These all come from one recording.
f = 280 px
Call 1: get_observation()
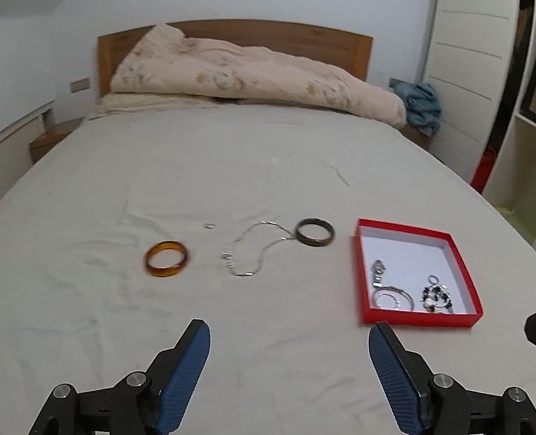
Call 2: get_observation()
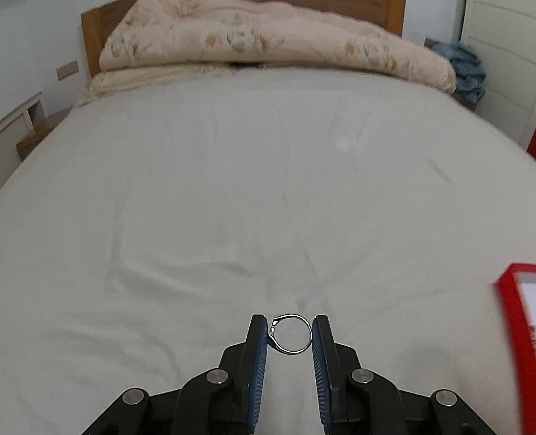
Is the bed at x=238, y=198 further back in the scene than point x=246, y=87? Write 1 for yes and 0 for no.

0

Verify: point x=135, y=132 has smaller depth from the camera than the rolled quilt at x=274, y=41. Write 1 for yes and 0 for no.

1

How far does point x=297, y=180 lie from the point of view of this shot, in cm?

The depth is 40.4 centimeters.

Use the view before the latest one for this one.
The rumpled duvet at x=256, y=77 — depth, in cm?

Around 126.5 centimeters.

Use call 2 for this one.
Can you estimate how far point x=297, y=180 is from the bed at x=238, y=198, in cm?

Roughly 9.2 centimeters in a straight line.

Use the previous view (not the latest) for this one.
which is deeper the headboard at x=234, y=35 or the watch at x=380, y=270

The headboard sits farther back.

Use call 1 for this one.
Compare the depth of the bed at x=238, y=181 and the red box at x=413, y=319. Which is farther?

It would be the bed.

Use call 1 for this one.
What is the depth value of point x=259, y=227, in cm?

It's 51.0 centimeters away.

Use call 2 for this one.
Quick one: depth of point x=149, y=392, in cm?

Maybe 18.5 centimeters.

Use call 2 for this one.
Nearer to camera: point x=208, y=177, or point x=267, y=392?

That's point x=267, y=392.

